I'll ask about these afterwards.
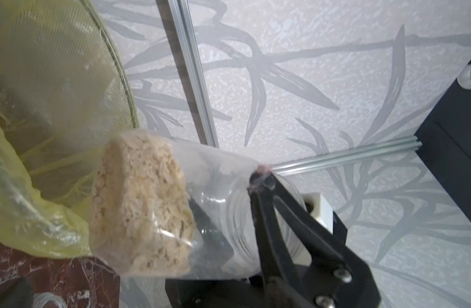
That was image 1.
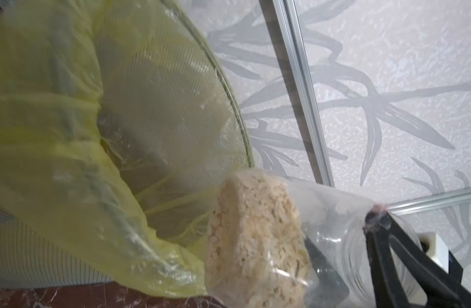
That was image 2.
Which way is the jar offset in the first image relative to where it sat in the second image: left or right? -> Left.
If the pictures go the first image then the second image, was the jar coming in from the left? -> Yes.
